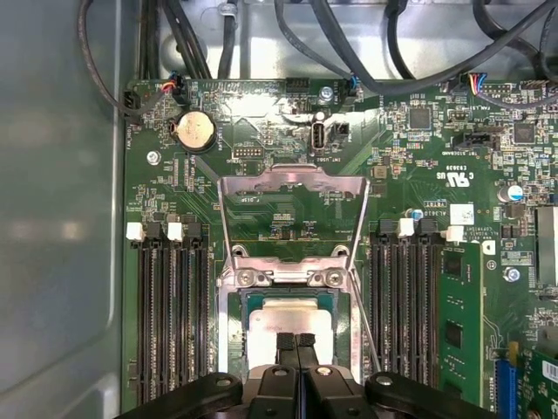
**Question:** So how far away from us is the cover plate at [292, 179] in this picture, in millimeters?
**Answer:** 184 millimeters

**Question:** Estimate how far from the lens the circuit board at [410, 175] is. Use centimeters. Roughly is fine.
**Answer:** 19 centimeters

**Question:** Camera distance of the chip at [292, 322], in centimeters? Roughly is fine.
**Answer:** 18 centimeters

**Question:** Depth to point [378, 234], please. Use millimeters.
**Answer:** 176 millimeters

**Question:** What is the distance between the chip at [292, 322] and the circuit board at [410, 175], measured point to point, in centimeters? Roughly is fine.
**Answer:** 10 centimeters

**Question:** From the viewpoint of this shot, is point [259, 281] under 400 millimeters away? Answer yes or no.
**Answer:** Yes

